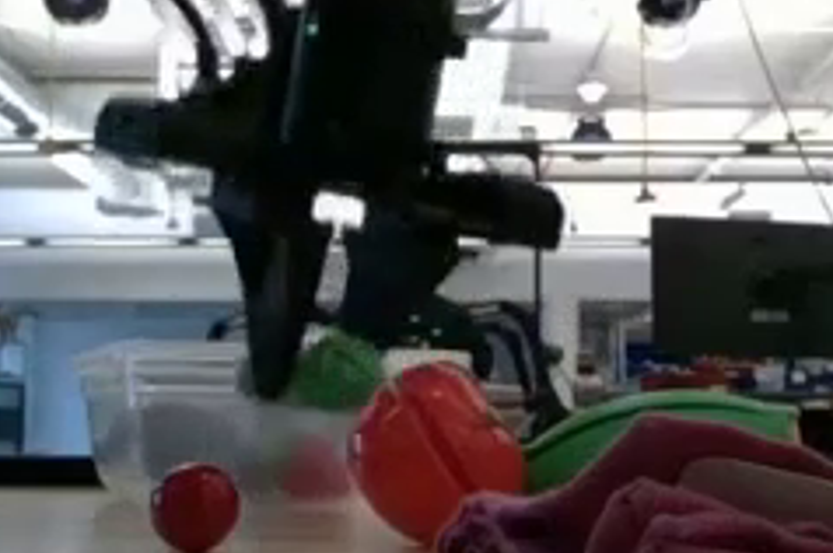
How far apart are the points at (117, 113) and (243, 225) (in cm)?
6.5
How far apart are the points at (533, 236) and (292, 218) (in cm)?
11.4
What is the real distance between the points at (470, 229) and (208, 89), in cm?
13.4
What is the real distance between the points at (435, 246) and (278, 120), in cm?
7.7
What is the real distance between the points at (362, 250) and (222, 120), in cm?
10.7
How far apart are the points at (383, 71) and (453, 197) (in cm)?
7.5
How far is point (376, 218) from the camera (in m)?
0.462
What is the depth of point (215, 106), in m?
0.369
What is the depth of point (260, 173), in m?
0.390
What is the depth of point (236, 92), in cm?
44.6
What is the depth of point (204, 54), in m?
0.447
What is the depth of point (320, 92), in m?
0.410
